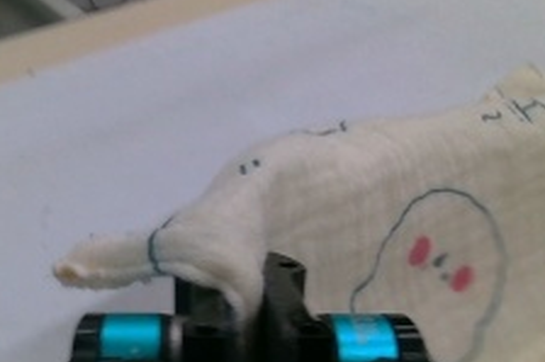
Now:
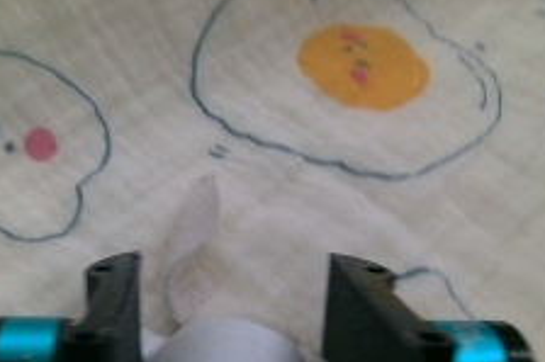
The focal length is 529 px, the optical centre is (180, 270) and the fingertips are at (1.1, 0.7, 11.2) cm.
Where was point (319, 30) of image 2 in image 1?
out of view
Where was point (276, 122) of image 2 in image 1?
out of view
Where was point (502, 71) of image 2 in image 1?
out of view
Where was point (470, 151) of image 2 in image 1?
out of view
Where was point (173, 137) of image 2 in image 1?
[540, 297]
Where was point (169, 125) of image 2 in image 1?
[539, 284]
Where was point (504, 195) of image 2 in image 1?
out of view
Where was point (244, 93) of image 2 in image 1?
out of view
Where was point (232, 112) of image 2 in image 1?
out of view
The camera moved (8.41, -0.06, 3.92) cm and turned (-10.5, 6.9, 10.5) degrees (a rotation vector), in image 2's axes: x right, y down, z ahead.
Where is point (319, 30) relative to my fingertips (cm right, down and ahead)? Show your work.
In image 1: out of view, so can't triangulate
Depth by eye: about 16.1 cm
Right of the camera = (x - centre x) * depth / focal length = (319 - 180) * 16.1 / 529 = 4.2 cm
Down from the camera = (y - centre y) * depth / focal length = (30 - 270) * 16.1 / 529 = -7.3 cm
Offset = (right, down, depth) - fingertips = (4.2, -7.3, 16.1) - (1.1, 0.7, 11.2) = (3.1, -8.0, 4.9) cm
Would the fingertips close on that exact spot? no
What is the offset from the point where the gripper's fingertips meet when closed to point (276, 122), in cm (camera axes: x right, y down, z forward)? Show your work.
In image 1: out of view, so can't triangulate
Depth by eye: about 14.3 cm
Right of the camera = (x - centre x) * depth / focal length = (276 - 180) * 14.3 / 529 = 2.6 cm
Down from the camera = (y - centre y) * depth / focal length = (122 - 270) * 14.3 / 529 = -4.0 cm
Offset = (right, down, depth) - fingertips = (2.6, -4.0, 14.3) - (1.1, 0.7, 11.2) = (1.5, -4.7, 3.1) cm
Would the fingertips close on that exact spot? no
